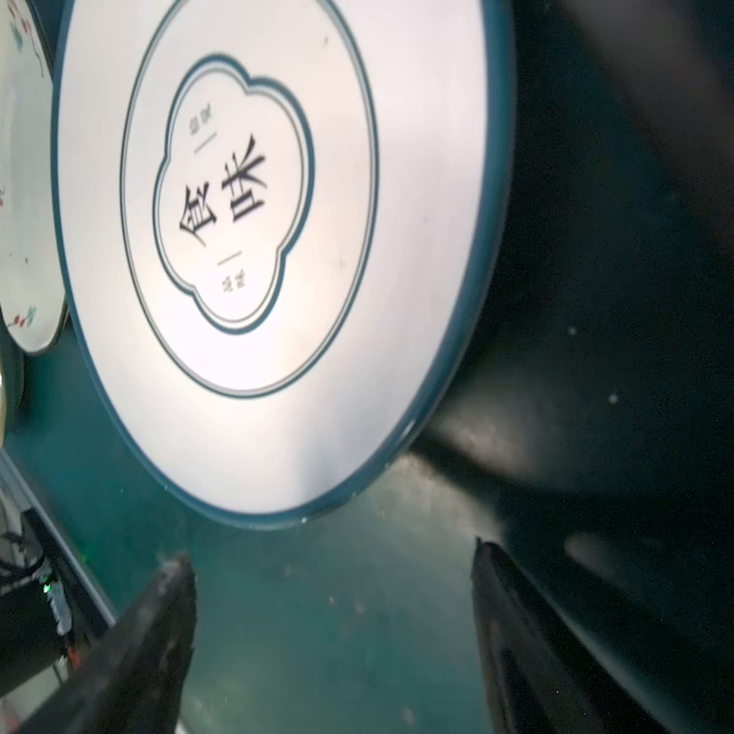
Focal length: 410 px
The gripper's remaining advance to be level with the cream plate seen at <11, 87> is 0.243 m.
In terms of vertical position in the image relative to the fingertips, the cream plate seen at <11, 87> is further up.
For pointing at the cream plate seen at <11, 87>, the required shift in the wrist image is up.
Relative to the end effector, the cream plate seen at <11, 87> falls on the left.
